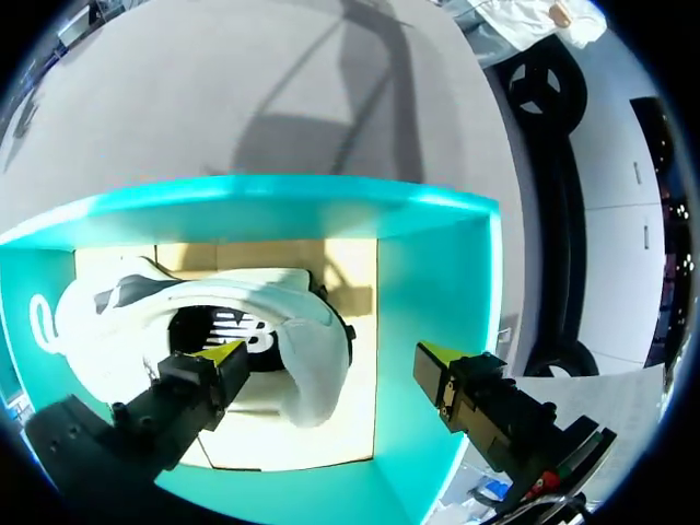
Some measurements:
**For this image, determine the depth of the shoe at (220, 317). In mm, please.**
138

**Which is further off, the box wall at (421, 296) or the point at (456, 97)?**
point at (456, 97)

**The shoe at (220, 317) and the box wall at (421, 296): distance? In mm, please.**
136

**Please identify which of the point at (303, 280) and the point at (282, 183) is nearest the camera.**
point at (282, 183)

